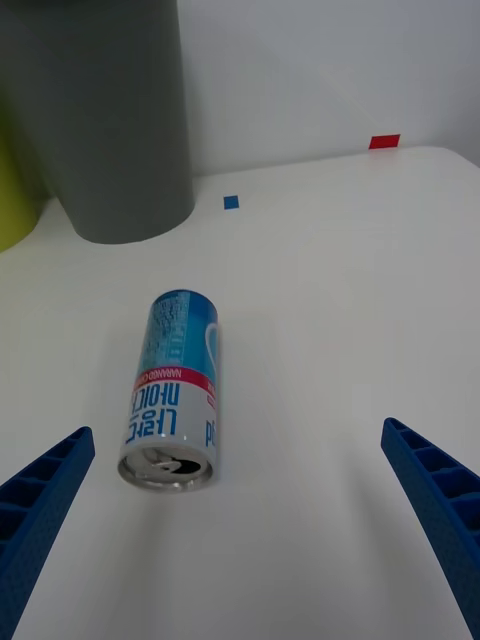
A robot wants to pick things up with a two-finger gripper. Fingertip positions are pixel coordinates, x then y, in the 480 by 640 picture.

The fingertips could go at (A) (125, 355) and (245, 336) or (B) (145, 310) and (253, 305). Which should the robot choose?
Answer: A

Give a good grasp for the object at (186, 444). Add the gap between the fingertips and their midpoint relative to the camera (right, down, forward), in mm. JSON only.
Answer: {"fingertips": [[131, 387], [234, 379]], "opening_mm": 70, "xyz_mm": [-36, 41, 264]}

